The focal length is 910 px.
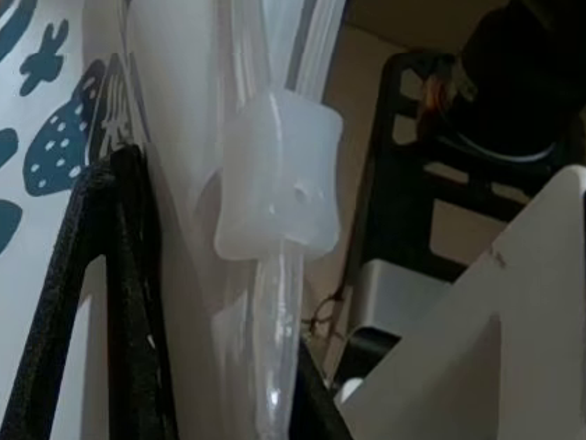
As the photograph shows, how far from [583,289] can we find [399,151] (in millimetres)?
357

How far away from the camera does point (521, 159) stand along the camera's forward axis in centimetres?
66.3

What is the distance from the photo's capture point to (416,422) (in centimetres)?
43.3

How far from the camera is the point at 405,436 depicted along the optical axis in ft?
1.452

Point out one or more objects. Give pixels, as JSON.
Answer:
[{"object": "bag", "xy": [149, 16]}]

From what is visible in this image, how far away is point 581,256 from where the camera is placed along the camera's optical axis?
32.3 cm

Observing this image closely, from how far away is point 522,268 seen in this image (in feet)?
1.163

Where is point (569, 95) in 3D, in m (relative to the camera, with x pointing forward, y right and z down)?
(0.628, 0.167, -0.078)

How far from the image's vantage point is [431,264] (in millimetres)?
606

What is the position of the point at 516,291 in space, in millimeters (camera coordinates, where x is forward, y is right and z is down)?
(352, 76, 25)

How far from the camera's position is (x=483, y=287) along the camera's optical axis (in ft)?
1.243

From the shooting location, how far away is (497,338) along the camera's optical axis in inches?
14.68
